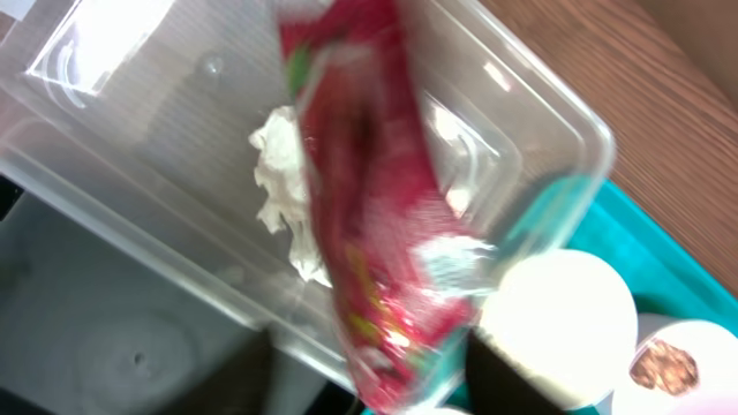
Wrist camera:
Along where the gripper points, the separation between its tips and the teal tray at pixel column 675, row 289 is 190 mm.
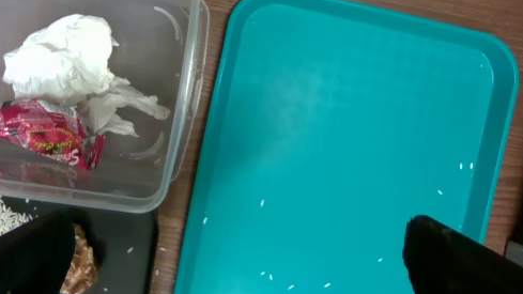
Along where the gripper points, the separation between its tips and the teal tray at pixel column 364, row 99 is 254 mm.
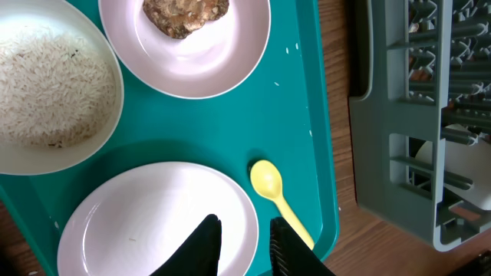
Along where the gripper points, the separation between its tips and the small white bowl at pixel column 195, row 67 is 157 mm.
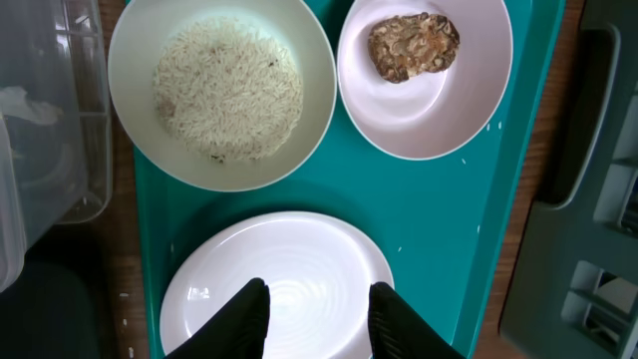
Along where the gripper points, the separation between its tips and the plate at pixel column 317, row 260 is 141 mm.
